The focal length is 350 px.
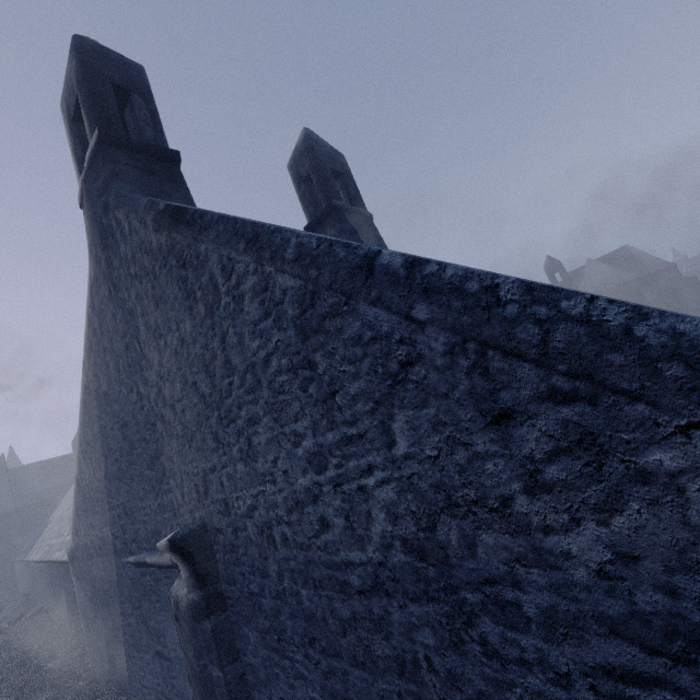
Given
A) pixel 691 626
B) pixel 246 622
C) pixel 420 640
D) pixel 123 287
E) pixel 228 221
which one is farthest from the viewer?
pixel 123 287

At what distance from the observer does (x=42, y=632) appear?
1338 centimetres

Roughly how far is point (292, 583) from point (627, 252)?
55010mm

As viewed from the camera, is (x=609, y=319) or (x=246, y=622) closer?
(x=609, y=319)

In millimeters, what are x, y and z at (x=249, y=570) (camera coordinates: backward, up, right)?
(-3566, -2246, -1020)

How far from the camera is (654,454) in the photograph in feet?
3.97

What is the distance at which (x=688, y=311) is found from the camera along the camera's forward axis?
38875 millimetres

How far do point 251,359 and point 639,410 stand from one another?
2.61 m

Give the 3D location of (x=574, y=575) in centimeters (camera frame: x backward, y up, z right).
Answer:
(-143, -93, 92)

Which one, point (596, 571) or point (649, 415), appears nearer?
point (649, 415)

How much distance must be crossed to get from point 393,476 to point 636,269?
52905mm

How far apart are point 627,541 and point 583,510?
6.1 inches

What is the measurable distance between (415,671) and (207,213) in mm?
4012

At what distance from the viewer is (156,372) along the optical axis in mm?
4867

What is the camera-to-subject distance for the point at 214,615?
398 centimetres

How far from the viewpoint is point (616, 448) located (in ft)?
4.21

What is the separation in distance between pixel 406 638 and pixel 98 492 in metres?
7.57

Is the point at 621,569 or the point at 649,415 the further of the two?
the point at 621,569

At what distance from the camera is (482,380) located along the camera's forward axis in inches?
63.2

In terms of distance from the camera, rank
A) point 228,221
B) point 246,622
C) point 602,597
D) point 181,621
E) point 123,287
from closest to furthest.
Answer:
point 602,597 → point 228,221 → point 246,622 → point 181,621 → point 123,287

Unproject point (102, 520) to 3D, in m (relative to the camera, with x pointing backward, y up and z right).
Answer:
(-7.19, -3.49, -5.09)

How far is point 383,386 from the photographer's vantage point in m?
2.03

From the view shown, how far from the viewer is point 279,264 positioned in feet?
8.52
